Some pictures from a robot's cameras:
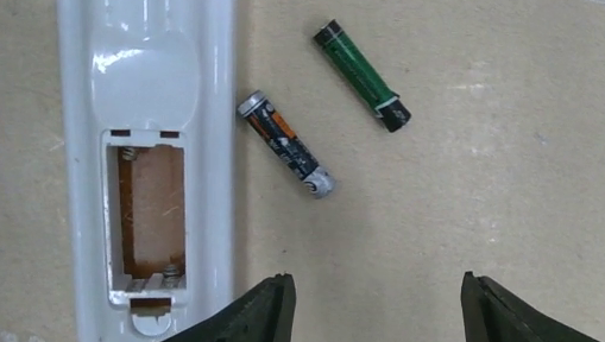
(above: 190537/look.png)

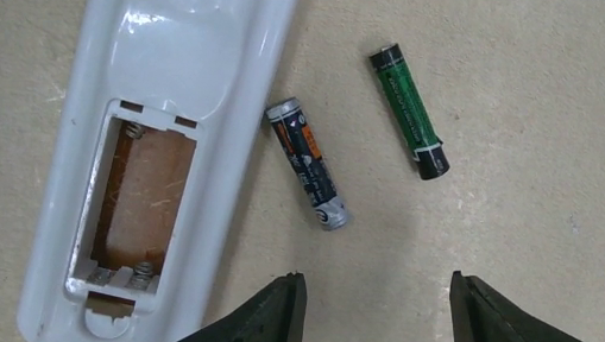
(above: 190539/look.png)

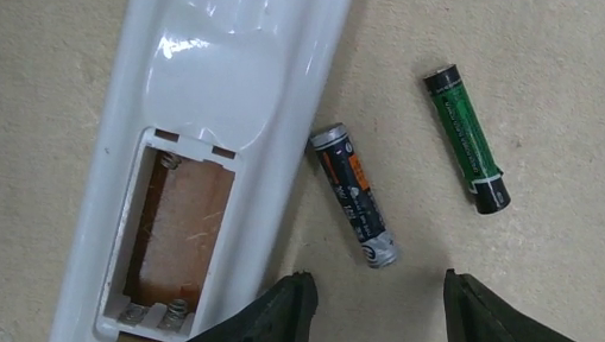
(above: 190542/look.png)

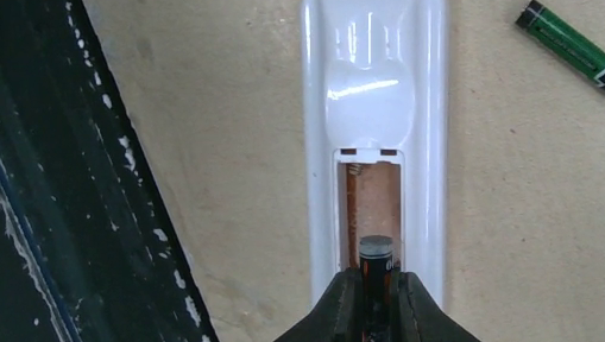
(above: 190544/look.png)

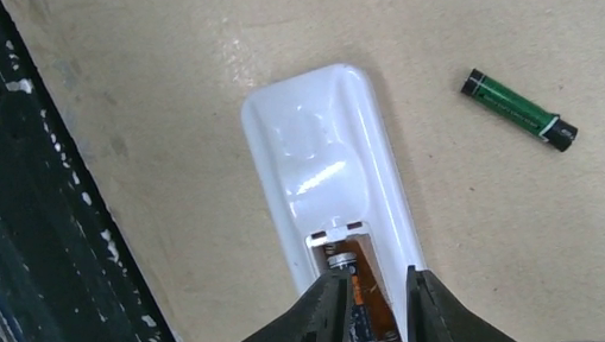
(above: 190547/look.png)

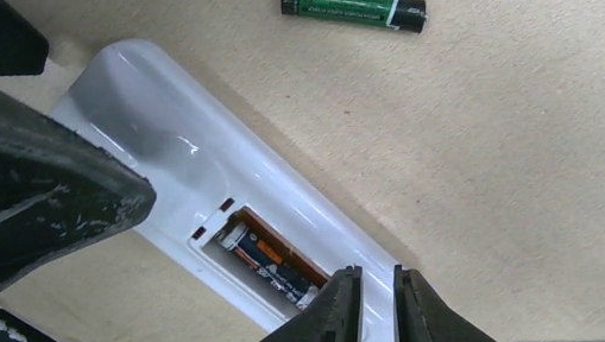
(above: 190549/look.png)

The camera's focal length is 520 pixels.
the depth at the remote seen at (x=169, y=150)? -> Maybe 163 mm.
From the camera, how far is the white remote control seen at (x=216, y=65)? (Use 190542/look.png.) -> Looks like 121 mm.
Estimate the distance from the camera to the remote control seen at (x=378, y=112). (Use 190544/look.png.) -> About 165 mm from the camera.
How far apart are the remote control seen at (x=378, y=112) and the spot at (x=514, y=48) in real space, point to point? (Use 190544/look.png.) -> 53 mm
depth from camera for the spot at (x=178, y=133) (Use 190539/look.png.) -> It's roughly 149 mm from the lens.
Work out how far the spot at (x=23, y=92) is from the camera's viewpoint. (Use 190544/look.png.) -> Estimated at 230 mm.
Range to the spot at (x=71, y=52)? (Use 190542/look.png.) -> I'd say 145 mm.
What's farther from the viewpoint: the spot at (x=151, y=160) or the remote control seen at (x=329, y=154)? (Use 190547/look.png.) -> The spot at (x=151, y=160) is more distant.
